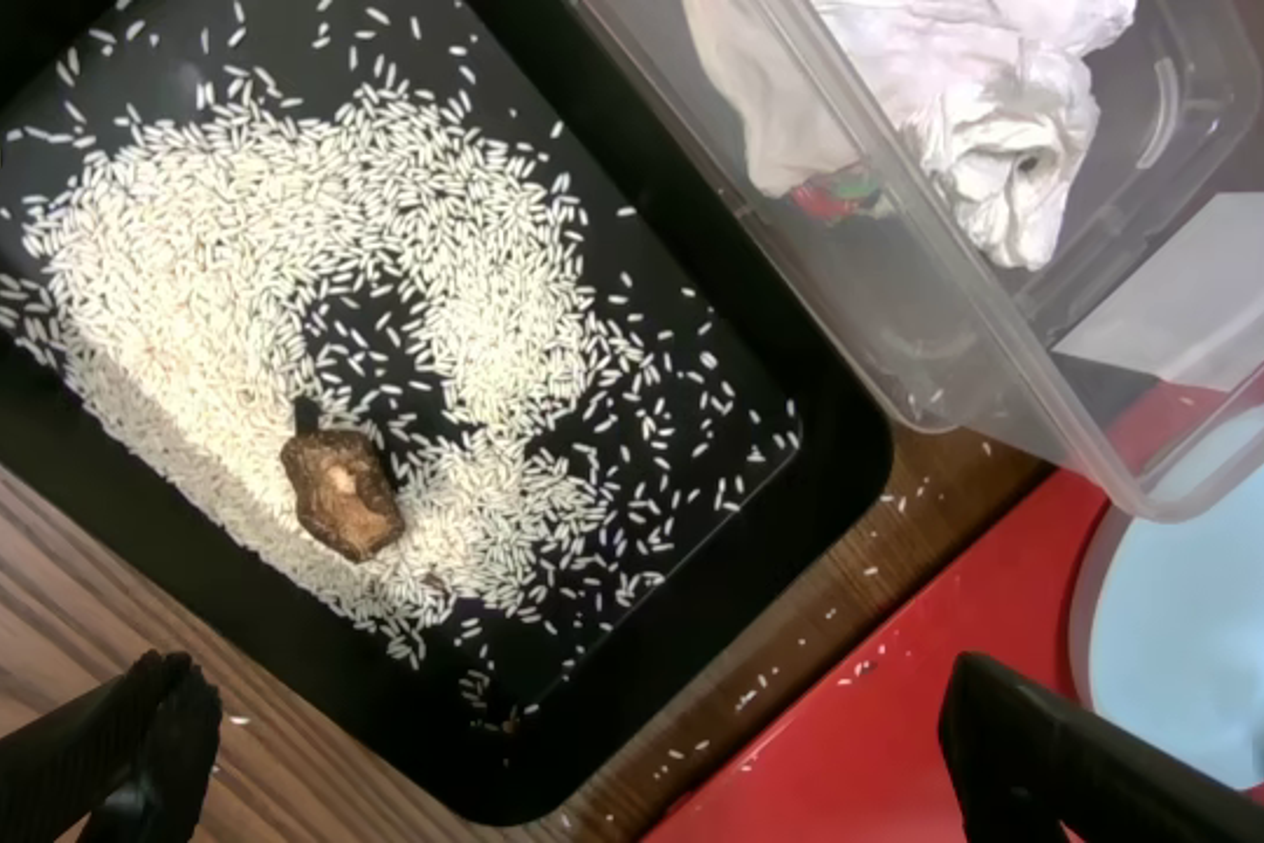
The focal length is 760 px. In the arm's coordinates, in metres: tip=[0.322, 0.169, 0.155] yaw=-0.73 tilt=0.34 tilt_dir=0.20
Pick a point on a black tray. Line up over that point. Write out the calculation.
Black tray: pixel (768, 539)
Spot straight below the gripper: (473, 435)
Gap right in the picture ≈ 0.101 m
Gap up in the picture ≈ -0.037 m
Picture right, in the arm's axes = (cos(yaw), sin(yaw)) = (cos(-0.73), sin(-0.73)) = (0.745, -0.667)
Picture up, in the arm's axes = (-sin(yaw), cos(yaw)) = (0.667, 0.745)
Move = gap right * picture right + gap up * picture up = 0.101 * (0.745, -0.667) + (-0.037) * (0.667, 0.745) = (0.051, -0.095) m
Goal = tip + move = (0.322, 0.169) + (0.051, -0.095) = (0.373, 0.074) m
Distance to move = sqrt(0.051^2 + (-0.095)^2) = 0.108 m
Lined up before moving (within 0.02 m)? 0.108 >= 0.02, so no
